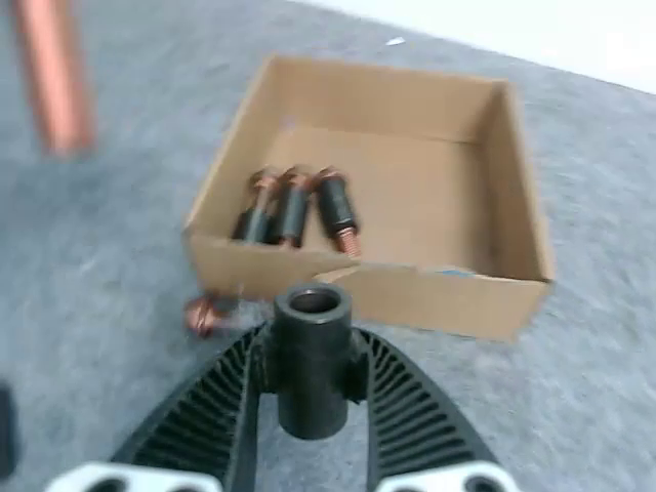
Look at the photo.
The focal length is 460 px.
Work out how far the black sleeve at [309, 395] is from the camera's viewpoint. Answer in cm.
11.1 centimetres from the camera.

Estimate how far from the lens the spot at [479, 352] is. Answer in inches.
The spot at [479, 352] sits about 8.6 inches away.

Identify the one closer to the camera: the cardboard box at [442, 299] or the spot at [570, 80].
The cardboard box at [442, 299].

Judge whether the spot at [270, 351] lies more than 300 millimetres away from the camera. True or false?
false

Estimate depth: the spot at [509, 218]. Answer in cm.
I'd say 24.0 centimetres.

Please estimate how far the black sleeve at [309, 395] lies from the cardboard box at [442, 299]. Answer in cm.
It's about 11.0 centimetres.

